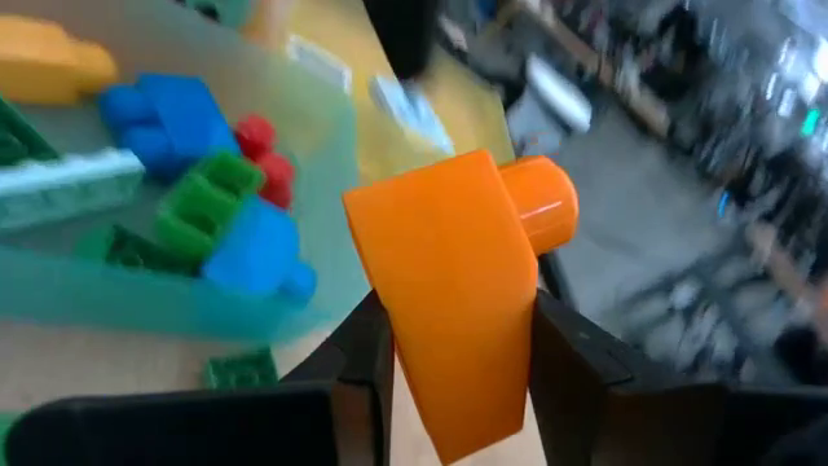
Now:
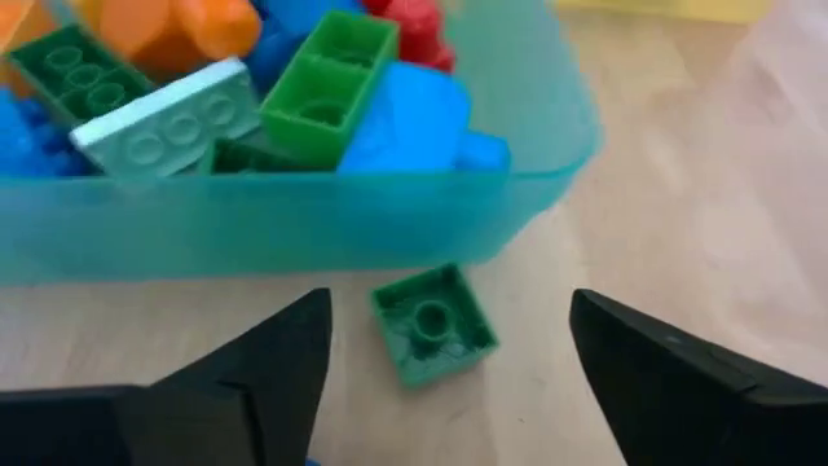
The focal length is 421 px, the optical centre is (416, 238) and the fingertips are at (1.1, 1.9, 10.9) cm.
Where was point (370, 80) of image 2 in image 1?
[237, 207]
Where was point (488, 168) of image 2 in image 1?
[301, 288]
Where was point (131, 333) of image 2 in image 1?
out of view
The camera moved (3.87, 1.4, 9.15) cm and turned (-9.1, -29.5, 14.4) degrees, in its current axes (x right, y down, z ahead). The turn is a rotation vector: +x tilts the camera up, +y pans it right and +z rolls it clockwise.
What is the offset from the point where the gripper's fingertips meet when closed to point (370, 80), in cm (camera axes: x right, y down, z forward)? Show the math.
Same point in image 1: (237, 207)
Lens distortion: small
Without the rotation = (237, 207) rotated by (9.1, 29.5, -14.4) degrees = (451, 159)
Shift in x = 451 − 370 = 81 px
Pixels from centre = 451 − 416 = 35 px
Depth = (focal length × move right − pixels from centre × move ahead) ÷ shift = (421 × 3.87 − 35 × 9.15) ÷ 81 = (1629.27 − 320.25) ÷ 81 = 1309.02 ÷ 81 = 16.2 cm
Right of the camera = (x − centre x) × depth ÷ focal length = (370 − 416) × 16.2 ÷ 421 = -1.8 cm
Down from the camera = (y − centre y) × depth ÷ focal length = (80 − 238) × 16.2 ÷ 421 = -6.1 cm
From the fingertips = (right, down, depth) − fingertips = (-1.8, -6.1, 16.2) − (1.1, 1.9, 10.9) = (-2.9, -8.0, 5.3) cm
Between the fingers? no
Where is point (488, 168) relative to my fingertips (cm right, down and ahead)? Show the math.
Same point in image 1: (301, 288)
Lens distortion: small
Without the rotation = (301, 288) rotated by (9.1, 29.5, -14.4) degrees = (528, 219)
Shift in y = 219 − 168 = 51 px
Pixels from centre = 219 − 238 = -19 px
Depth = (focal length × move down − pixels from centre × move ahead) ÷ shift = (421 × 1.4 − (-19) × 9.15) ÷ 51 = (589.4 − (-173.85)) ÷ 51 = 763.25 ÷ 51 = 15.0 cm
Right of the camera = (x − centre x) × depth ÷ focal length = (488 − 416) × 15.0 ÷ 421 = 2.6 cm
Down from the camera = (y − centre y) × depth ÷ focal length = (168 − 238) × 15.0 ÷ 421 = -2.5 cm
From the fingertips = (right, down, depth) − fingertips = (2.6, -2.5, 15.0) − (1.1, 1.9, 10.9) = (1.5, -4.4, 4.1) cm
Between the fingers? no
